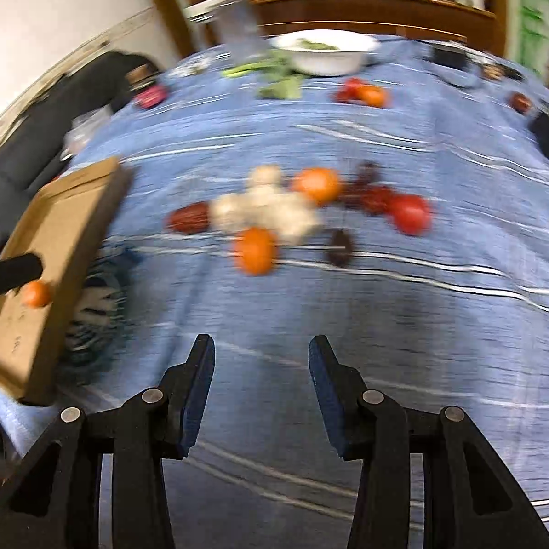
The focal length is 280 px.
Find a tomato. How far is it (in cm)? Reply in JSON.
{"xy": [410, 214], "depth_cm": 17.2}
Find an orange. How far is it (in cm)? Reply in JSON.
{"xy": [254, 248], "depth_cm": 18.5}
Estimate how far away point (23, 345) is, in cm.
23.5
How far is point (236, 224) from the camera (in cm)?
21.9
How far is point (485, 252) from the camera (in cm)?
15.7
